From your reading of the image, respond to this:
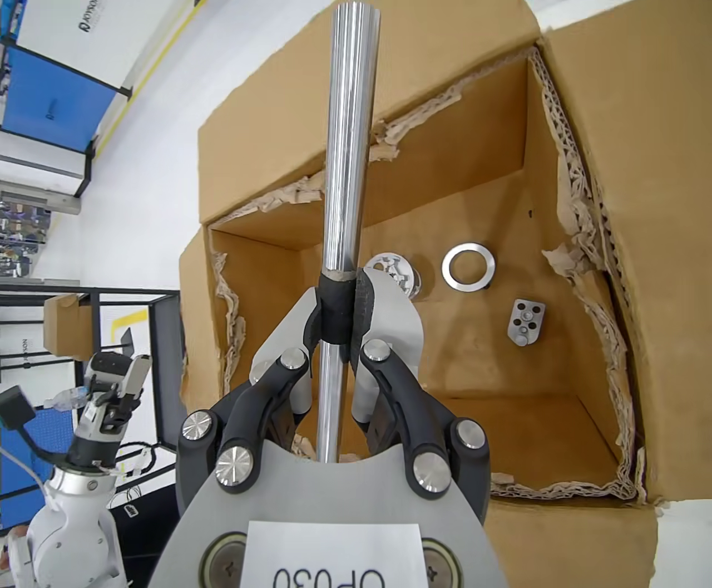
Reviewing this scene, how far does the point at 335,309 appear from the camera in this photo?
0.391ft

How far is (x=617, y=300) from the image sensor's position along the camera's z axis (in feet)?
0.372

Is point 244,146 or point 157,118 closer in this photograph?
point 244,146

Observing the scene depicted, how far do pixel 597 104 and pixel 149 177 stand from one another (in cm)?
296.8

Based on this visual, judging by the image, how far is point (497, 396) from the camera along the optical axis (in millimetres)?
259

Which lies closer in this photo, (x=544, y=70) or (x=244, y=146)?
(x=544, y=70)

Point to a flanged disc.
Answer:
(395,272)

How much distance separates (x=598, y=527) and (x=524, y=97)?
9.49 inches

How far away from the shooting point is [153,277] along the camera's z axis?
84.78 inches

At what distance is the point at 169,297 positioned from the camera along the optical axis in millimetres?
1320

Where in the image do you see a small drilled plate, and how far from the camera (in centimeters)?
[525,322], 24.2 centimeters

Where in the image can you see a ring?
(469, 265)

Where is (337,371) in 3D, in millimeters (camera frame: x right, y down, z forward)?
(-2, 43, 129)

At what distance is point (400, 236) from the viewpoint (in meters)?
0.330

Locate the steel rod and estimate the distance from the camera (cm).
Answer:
(351, 139), 9.6 cm

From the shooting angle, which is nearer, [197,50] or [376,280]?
[376,280]

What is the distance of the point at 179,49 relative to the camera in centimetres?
212.7

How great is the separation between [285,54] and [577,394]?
39.4cm

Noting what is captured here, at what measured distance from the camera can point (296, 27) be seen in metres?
1.345

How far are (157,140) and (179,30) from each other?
3.297ft

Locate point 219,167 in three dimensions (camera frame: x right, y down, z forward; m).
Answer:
(-0.126, -0.120, 0.272)
